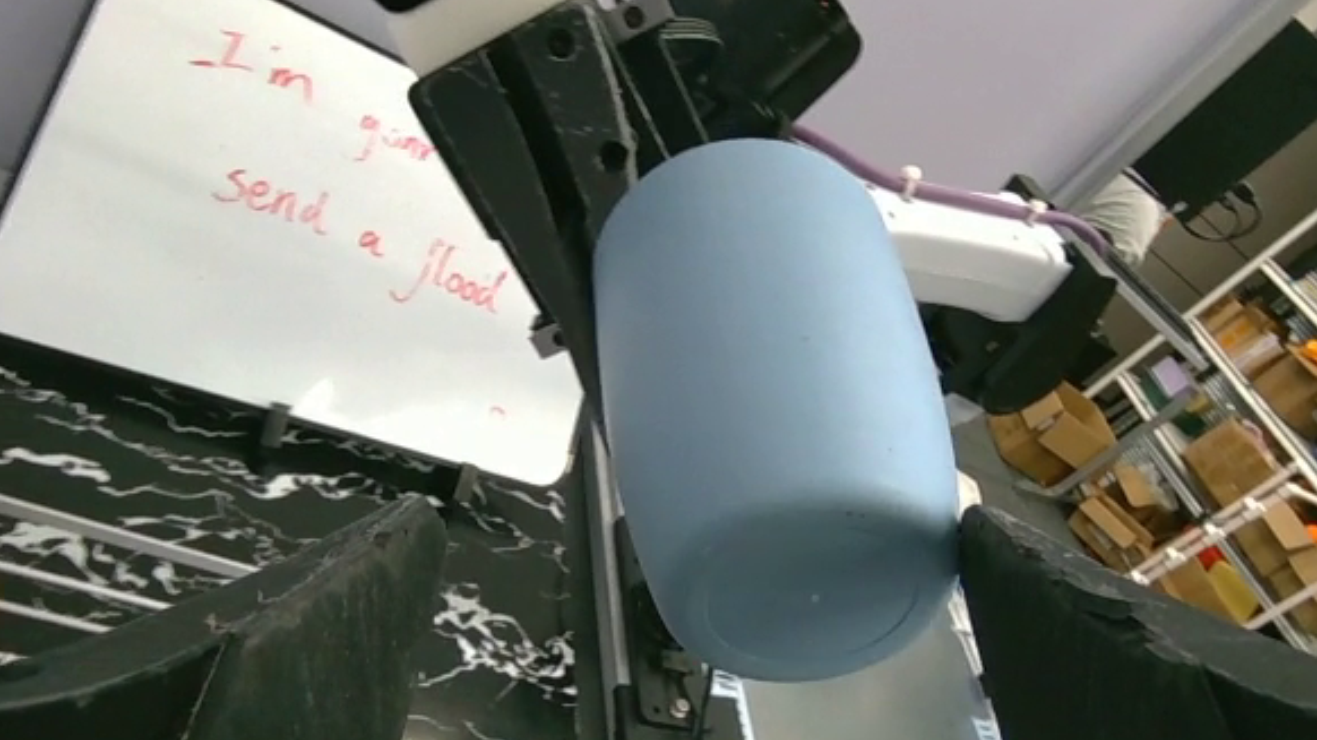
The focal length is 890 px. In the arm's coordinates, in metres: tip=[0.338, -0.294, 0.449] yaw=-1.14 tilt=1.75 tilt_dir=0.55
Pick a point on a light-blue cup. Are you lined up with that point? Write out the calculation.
Light-blue cup: at (779, 433)
Going straight down, the gripper lands: below the image
Error right in the image ≈ 0.002 m
Error up in the image ≈ 0.004 m
Image right, in the arm's axes = (cos(yaw), sin(yaw)) = (cos(-1.14), sin(-1.14)) = (0.418, -0.909)
Image up, in the arm's axes = (-sin(yaw), cos(yaw)) = (0.909, 0.418)
Move = error right × image right + error up × image up = 0.002 × (0.418, -0.909) + 0.004 × (0.909, 0.418) = (0.004, 0.000) m
Goal = tip + move = (0.338, -0.294) + (0.004, 0.000) = (0.342, -0.294) m
Length of the move = √(0.004² + 0.000²) = 0.004 m
Lined up (within 0.02 m)? 0.004 < 0.02, so yes
